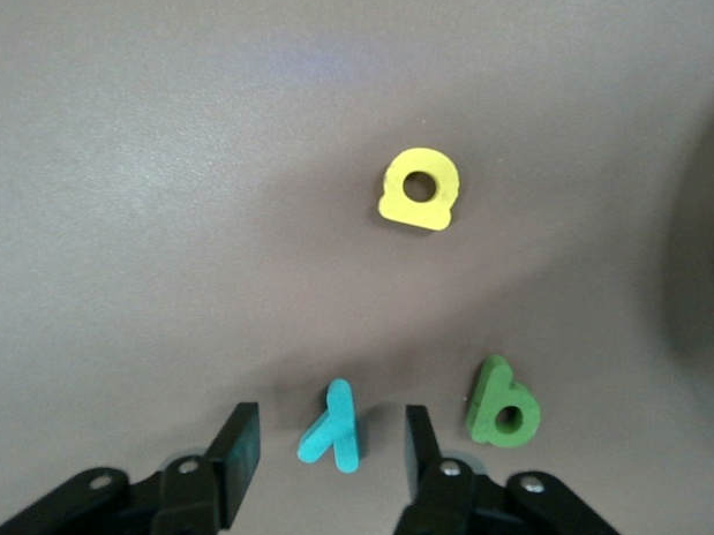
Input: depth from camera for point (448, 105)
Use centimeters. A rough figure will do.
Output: 15 cm
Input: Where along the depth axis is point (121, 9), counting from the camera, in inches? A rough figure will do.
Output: 6 in
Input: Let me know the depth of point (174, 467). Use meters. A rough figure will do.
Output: 0.11 m
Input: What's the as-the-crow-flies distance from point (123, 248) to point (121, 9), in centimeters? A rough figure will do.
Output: 8 cm
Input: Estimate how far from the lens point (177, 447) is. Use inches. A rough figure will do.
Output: 7 in
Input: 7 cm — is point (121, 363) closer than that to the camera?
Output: no
